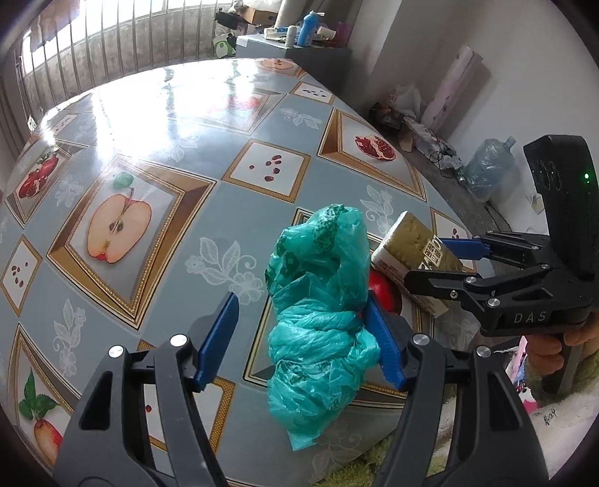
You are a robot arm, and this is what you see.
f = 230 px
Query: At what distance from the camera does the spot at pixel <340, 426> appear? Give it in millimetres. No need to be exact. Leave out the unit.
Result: 109
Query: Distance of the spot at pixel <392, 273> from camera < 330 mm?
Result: yes
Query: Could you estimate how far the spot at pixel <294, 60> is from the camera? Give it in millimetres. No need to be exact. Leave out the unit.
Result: 799
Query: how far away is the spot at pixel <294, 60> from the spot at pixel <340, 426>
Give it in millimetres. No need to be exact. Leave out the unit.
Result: 1142
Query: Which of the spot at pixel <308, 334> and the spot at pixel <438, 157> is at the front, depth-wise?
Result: spot at pixel <308, 334>
